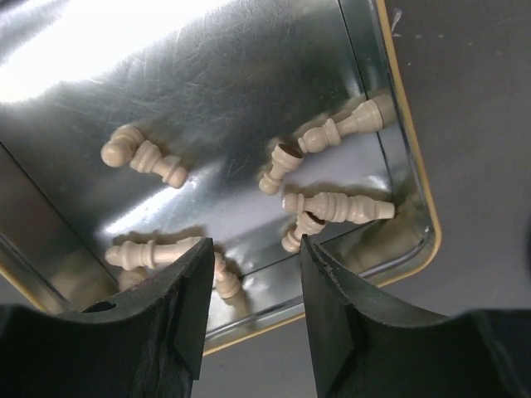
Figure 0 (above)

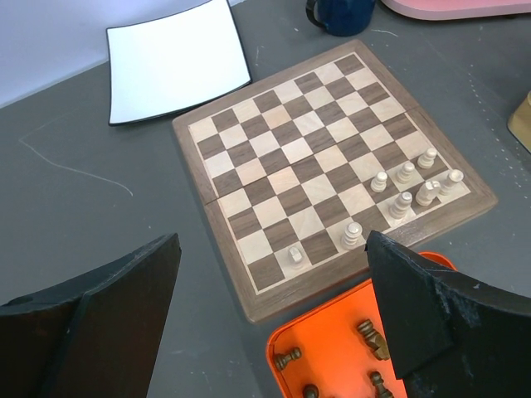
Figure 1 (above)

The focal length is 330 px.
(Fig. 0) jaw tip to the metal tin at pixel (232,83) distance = 8 cm
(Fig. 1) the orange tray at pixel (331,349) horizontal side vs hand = right
